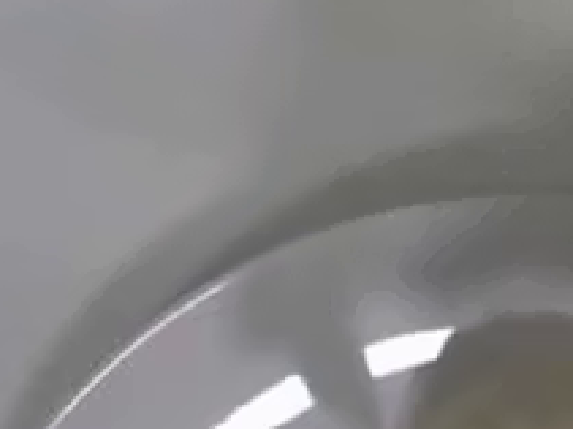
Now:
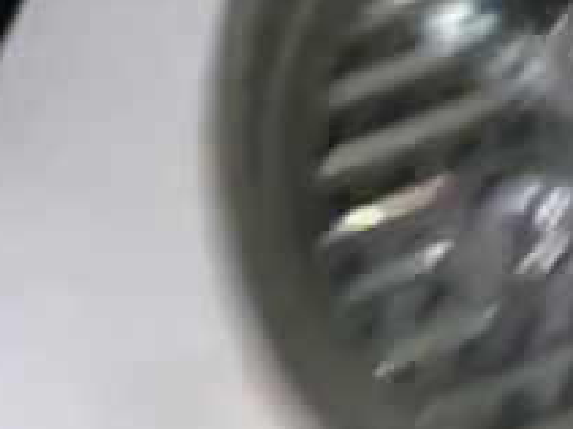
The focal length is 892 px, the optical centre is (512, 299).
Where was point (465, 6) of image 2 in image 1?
out of view
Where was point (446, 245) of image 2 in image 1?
out of view
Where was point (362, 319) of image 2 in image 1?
out of view
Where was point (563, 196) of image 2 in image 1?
out of view
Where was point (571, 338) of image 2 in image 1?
out of view
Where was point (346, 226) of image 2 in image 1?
out of view
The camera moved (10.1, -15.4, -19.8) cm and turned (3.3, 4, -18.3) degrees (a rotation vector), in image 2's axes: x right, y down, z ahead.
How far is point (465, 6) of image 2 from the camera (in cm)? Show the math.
In image 1: out of view, so can't triangulate
Depth by eye ≈ 32.8 cm
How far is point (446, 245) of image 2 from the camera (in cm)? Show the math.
In image 1: out of view, so can't triangulate
Depth by eye ≈ 32.5 cm
